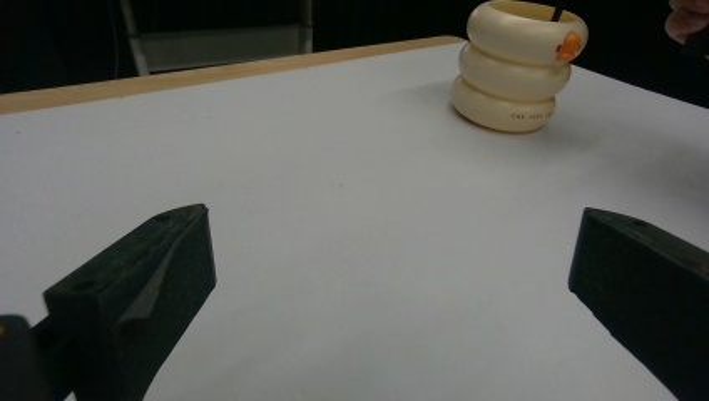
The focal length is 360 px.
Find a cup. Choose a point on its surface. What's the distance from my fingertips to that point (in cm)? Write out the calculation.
Where the fingertips would meet: pixel (387, 221), depth ≈ 11.2 cm
Cup: pixel (520, 50), depth ≈ 29.6 cm
Ahead = object depth - fingertip depth = 29.6 - 11.2 = 18.4 cm
Right of the fingertips ≈ 12.7 cm
Down from the fingertips ≈ -13.0 cm
Distance = √(ahead² + right² + down²) = √(18.4² + 12.7² + (-13.0)²) = 25.9 cm
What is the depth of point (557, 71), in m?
0.311
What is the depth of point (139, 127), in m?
0.298
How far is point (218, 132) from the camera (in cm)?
30.4
